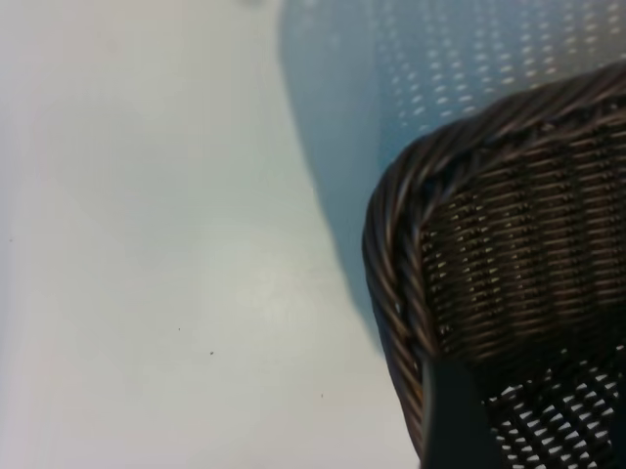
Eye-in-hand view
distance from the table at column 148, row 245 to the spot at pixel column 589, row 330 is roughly 22.0 centimeters
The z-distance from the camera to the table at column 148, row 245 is 21.8 centimeters.
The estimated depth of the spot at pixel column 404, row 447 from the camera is 29.7 centimeters.
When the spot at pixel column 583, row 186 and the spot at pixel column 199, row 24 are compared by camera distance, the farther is the spot at pixel column 583, row 186.
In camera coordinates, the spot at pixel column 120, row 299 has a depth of 22.6 centimeters.
